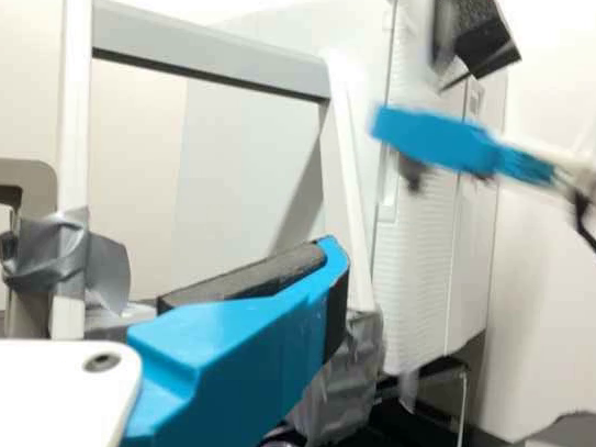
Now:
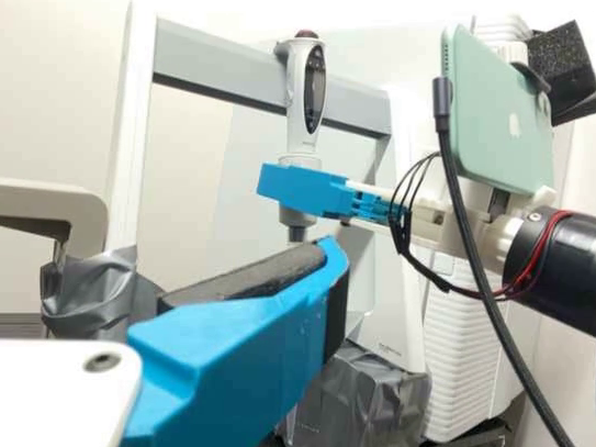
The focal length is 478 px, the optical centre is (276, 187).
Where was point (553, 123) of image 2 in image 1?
[477, 75]
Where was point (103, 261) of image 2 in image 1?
[56, 222]
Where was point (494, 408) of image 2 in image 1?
[448, 345]
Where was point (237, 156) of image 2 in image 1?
[195, 136]
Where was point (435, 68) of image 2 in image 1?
[366, 33]
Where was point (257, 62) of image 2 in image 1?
[194, 34]
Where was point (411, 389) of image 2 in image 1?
[363, 326]
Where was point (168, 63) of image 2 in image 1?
[109, 38]
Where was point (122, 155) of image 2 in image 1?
[67, 124]
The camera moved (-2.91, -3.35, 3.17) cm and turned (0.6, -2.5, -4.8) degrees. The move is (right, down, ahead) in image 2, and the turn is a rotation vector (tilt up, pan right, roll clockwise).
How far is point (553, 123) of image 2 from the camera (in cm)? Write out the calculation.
Match in image 1: (477, 75)
Lens distortion: small
Without the rotation = (477, 75) rotated by (-0.6, 2.5, 4.8) degrees = (510, 96)
Parallax in x = 510 − 553 = -43 px
Pixels from centre = 510 − 276 = 234 px
Depth = (focal length × move right − pixels from centre × move ahead) ÷ parallax = (478 × (-2.91) − 234 × 3.17) ÷ (-43) = (-1390.98 − 741.78) ÷ (-43) = -2132.76 ÷ (-43) = 49.6 cm
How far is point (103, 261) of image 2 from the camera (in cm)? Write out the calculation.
Match in image 1: (56, 222)
Lens distortion: small
Without the rotation = (56, 222) rotated by (-0.6, 2.5, 4.8) degrees = (78, 209)
Parallax in y = 209 − 261 = -52 px
Pixels from centre = 209 − 187 = 22 px
Depth = (focal length × move down − pixels from centre × move ahead) ÷ parallax = (478 × (-3.35) − 22 × 3.17) ÷ (-52) = (-1601.3 − 69.74) ÷ (-52) = -1671.04 ÷ (-52) = 32.1 cm
